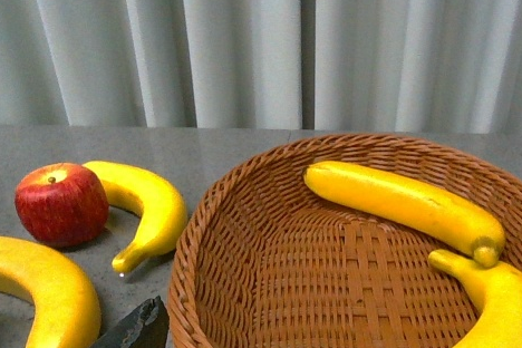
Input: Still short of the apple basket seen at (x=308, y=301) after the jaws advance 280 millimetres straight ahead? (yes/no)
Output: no
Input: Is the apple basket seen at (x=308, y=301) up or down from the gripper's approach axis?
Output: down
